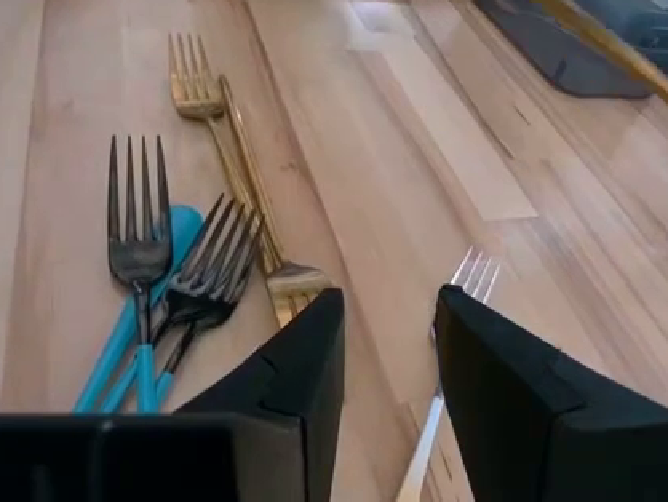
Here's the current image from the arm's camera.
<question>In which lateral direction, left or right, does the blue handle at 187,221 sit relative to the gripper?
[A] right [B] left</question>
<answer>[B]</answer>
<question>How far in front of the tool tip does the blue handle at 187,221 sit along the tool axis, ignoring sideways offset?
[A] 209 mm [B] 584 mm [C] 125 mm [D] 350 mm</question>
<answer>[C]</answer>
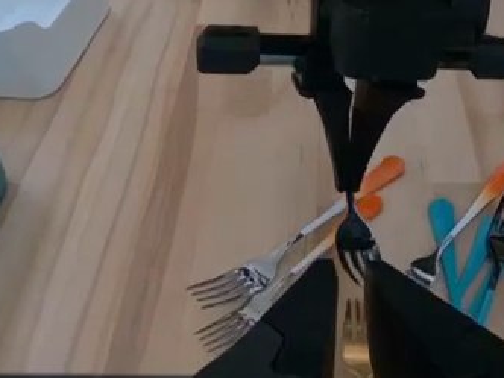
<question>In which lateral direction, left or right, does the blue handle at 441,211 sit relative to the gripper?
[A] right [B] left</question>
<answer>[A]</answer>
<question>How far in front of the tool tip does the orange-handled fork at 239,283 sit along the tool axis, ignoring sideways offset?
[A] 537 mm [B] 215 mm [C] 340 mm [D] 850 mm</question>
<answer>[B]</answer>
